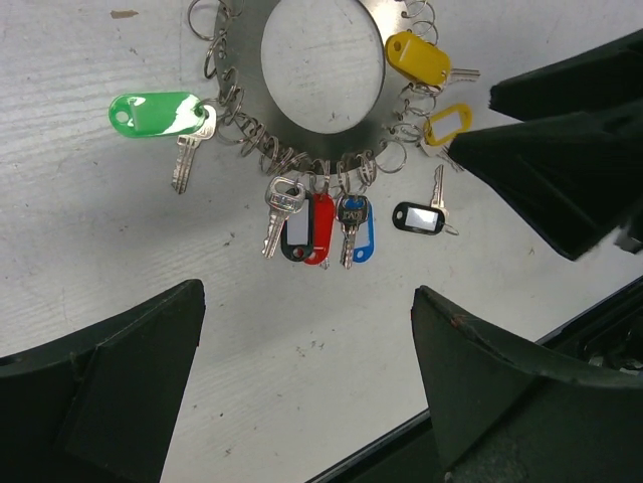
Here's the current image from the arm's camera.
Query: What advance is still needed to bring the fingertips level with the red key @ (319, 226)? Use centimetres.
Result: 9.7 cm
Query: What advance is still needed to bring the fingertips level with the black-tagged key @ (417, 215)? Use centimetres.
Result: 13.0 cm
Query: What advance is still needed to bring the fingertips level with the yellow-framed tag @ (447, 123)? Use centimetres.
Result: 18.2 cm
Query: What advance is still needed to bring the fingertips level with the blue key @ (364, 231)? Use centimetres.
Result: 10.8 cm
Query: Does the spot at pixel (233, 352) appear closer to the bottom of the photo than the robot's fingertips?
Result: yes
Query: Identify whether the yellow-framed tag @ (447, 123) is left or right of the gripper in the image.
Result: right
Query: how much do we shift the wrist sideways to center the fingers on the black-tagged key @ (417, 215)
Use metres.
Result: right 0.078 m
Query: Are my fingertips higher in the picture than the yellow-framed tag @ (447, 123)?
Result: no
